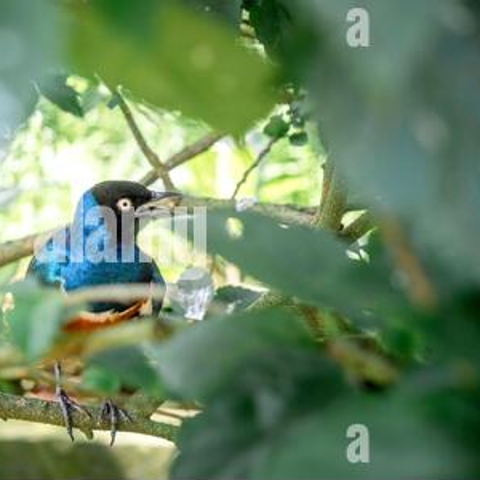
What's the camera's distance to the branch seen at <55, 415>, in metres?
0.796
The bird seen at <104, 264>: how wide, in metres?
0.076
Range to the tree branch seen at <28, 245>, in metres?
0.967
